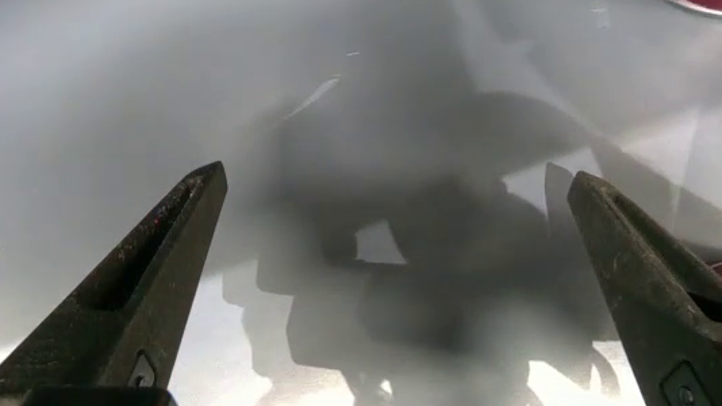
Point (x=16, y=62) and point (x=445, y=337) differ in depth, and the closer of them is point (x=445, y=337).
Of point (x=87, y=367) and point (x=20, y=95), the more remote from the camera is point (x=20, y=95).
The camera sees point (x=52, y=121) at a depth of 18.2 centimeters.
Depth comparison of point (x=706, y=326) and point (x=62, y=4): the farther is point (x=62, y=4).
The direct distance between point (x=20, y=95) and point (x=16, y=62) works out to 1.6 centimeters.
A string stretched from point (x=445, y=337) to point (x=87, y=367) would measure 10.2 centimeters.
